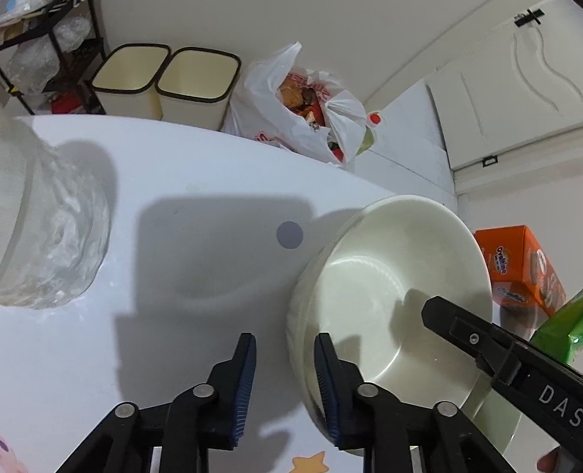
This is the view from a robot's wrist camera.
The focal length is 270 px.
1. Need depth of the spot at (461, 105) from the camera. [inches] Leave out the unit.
44.2
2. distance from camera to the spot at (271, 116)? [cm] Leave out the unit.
60.0
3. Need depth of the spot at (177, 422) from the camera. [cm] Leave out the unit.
5.4
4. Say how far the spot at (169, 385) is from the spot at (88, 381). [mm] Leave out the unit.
48
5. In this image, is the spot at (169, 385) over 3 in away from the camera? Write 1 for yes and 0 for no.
1
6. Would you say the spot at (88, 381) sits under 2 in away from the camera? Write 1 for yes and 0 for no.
0
